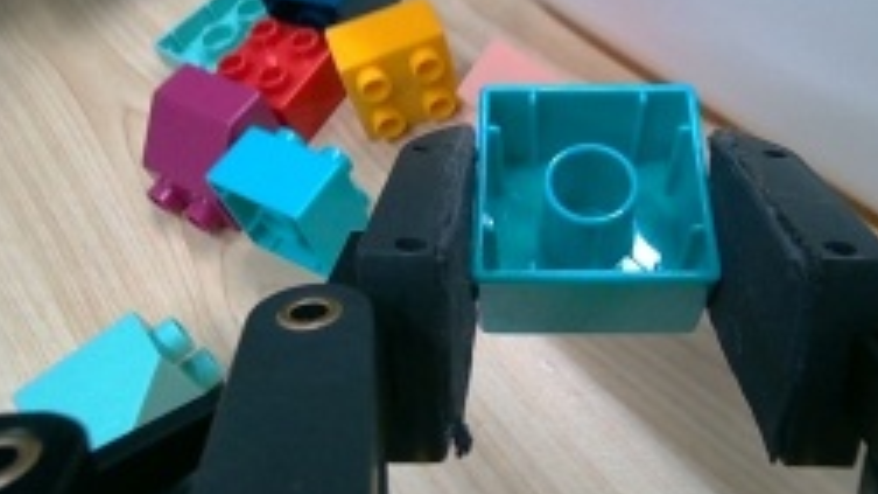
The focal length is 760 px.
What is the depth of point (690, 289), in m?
0.10
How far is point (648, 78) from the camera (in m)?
0.24
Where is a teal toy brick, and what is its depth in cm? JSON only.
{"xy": [596, 239], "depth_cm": 9.7}
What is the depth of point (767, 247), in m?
0.08
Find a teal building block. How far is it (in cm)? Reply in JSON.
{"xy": [288, 190], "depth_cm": 18.6}
